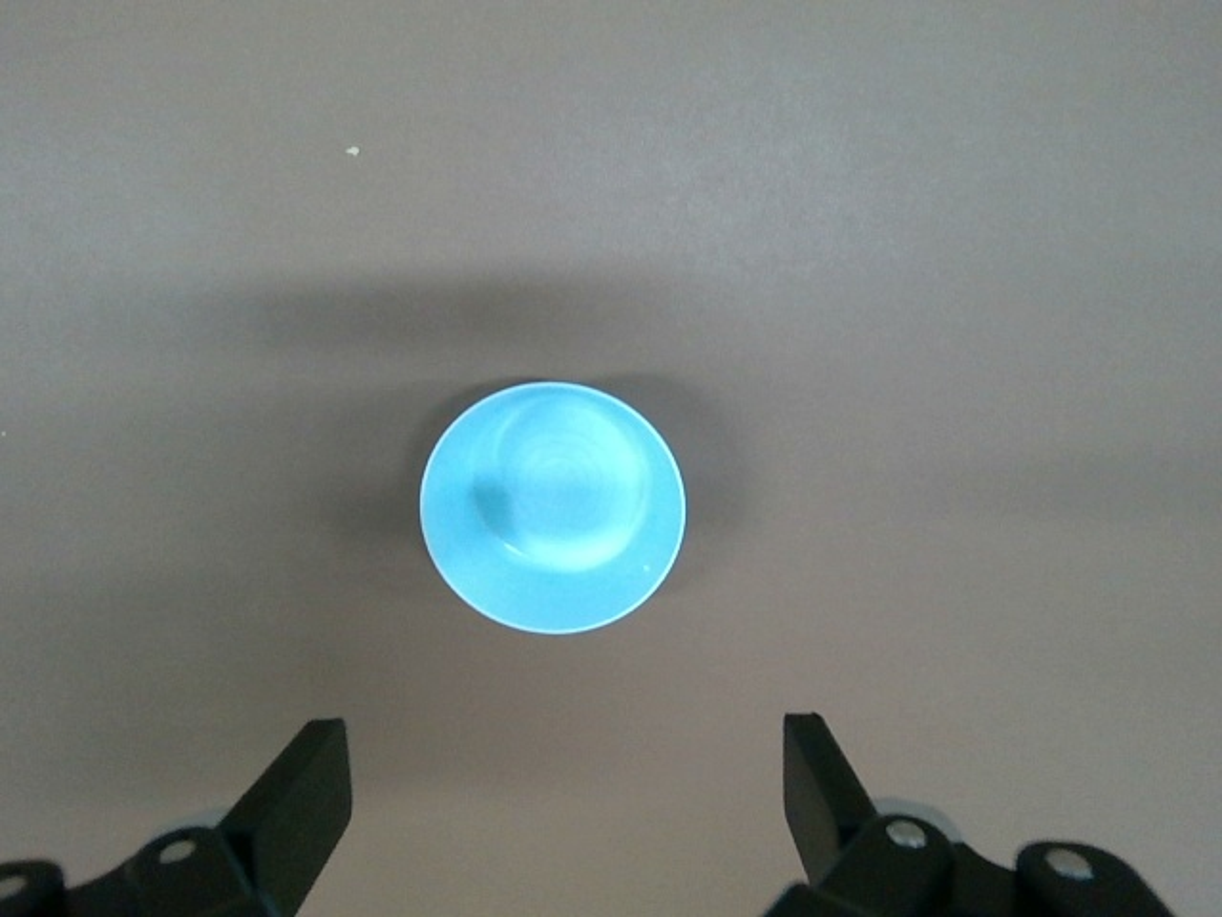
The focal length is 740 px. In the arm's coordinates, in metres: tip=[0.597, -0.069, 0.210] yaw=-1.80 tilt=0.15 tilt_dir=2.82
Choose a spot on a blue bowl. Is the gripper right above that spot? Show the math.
Blue bowl: pixel (554, 505)
Going straight down, the gripper lands at: (595, 467)
Error right in the picture ≈ -0.021 m
Error up in the picture ≈ -0.019 m
Picture right, in the arm's axes = (cos(yaw), sin(yaw)) = (cos(-1.80), sin(-1.80)) = (-0.227, -0.974)
Picture up, in the arm's axes = (-sin(yaw), cos(yaw)) = (0.974, -0.227)
Move = error right × picture right + error up × picture up = -0.021 × (-0.227, -0.974) + (-0.019) × (0.974, -0.227) = (-0.014, 0.025) m
New position = tip + move = (0.597, -0.069) + (-0.014, 0.025) = (0.583, -0.044) m
Length of the move = √((-0.014)² + 0.025²) = 0.029 m
Lined up (within 0.02 m)? 0.029 ≥ 0.02, so no
